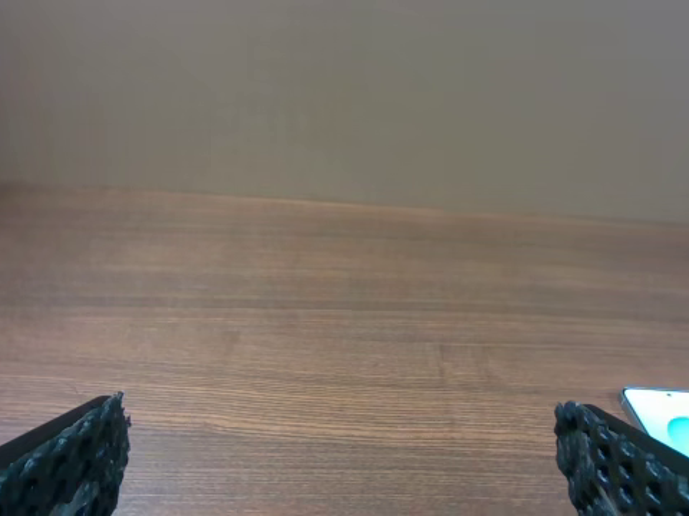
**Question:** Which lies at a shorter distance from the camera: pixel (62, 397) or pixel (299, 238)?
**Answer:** Pixel (62, 397)

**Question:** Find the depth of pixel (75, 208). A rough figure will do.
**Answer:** 57 centimeters

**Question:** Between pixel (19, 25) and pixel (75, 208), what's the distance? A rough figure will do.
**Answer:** 22 centimeters

